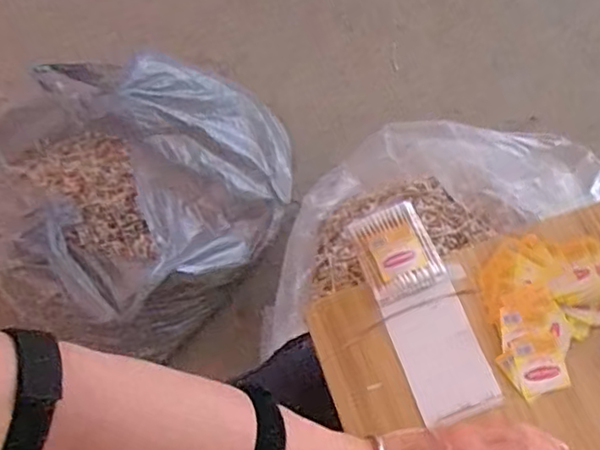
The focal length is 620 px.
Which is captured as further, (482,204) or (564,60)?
(564,60)

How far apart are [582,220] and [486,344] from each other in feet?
0.457

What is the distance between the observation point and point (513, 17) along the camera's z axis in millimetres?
1282

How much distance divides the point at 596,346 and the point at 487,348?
8.3cm

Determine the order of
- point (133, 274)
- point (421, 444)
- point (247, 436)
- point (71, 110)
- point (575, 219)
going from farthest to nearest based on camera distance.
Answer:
point (71, 110)
point (133, 274)
point (575, 219)
point (421, 444)
point (247, 436)

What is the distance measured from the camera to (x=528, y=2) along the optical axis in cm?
128.8

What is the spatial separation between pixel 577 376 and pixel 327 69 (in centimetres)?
103.3

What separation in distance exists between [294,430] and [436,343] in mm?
143

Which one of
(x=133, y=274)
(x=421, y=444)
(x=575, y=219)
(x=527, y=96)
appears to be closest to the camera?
(x=421, y=444)

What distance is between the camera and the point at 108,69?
0.980 metres

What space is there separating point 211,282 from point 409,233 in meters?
0.483

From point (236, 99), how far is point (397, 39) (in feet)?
1.451

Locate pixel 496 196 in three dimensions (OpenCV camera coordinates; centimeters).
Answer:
(29.6, -4.4, 90.5)

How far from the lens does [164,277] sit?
88.4cm

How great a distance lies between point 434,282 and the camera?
0.478 m

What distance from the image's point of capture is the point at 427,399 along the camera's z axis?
44.6 cm

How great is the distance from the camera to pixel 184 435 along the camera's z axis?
1.088 feet

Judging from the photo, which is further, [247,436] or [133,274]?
[133,274]

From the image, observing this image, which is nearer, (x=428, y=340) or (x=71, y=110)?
(x=428, y=340)

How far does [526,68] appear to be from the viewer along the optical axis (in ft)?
4.026

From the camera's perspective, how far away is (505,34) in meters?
1.272

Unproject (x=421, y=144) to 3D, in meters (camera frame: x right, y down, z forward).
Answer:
(0.184, -0.123, 0.928)

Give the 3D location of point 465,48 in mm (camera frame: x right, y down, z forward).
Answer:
(347, -370, 1279)
